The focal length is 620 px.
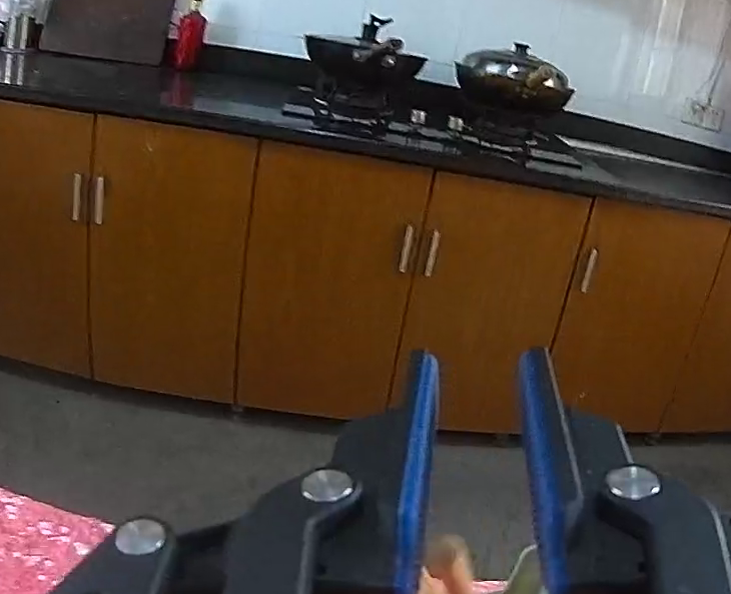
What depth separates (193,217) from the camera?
52.10 inches

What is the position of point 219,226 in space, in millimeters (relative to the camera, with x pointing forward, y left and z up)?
(1335, 325, 147)

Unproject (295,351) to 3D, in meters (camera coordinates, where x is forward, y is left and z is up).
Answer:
(1.469, 0.168, -0.130)

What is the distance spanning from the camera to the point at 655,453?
1659mm

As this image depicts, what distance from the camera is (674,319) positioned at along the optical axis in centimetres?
148.0

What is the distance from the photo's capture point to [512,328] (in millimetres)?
1466

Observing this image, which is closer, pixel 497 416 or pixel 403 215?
pixel 403 215

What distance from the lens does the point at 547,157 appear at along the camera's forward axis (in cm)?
144.4

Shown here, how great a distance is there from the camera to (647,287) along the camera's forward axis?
1437 mm

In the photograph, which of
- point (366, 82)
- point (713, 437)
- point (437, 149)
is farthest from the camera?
point (713, 437)

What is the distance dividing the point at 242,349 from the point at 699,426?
1.332 metres

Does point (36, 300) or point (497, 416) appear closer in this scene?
point (36, 300)

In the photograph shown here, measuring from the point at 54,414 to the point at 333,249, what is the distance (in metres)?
0.838

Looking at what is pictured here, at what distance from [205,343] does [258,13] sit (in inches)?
37.55

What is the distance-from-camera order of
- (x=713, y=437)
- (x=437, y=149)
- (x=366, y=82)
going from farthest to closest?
1. (x=713, y=437)
2. (x=366, y=82)
3. (x=437, y=149)

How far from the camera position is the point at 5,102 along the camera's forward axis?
119.5cm

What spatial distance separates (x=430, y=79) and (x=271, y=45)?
1.600 feet

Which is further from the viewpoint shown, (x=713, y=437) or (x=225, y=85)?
(x=713, y=437)

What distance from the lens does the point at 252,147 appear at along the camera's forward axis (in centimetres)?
126.7

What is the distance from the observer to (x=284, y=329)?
1.444 metres

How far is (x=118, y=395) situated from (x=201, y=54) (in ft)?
3.223

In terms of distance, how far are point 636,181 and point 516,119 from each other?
34.8cm

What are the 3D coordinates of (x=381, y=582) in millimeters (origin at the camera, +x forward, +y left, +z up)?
(73, -1, -36)
